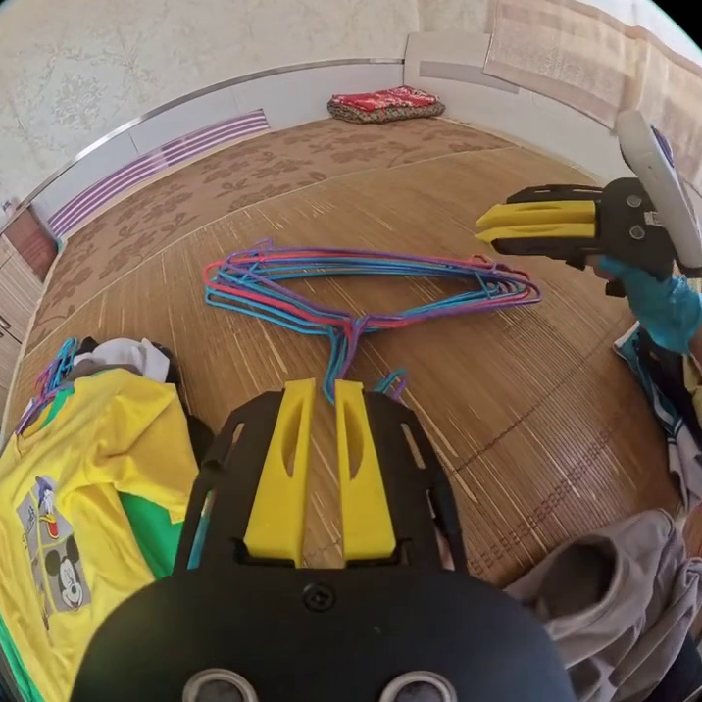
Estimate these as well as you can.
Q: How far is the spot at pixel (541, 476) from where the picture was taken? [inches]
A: ~9.4 in
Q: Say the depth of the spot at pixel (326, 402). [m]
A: ~0.300 m
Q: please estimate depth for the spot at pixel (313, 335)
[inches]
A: ~14.3 in
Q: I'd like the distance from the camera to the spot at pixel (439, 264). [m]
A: ~0.380 m
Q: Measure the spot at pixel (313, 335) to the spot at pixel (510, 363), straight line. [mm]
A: ~260 mm
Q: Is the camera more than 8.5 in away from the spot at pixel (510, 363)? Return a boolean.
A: true
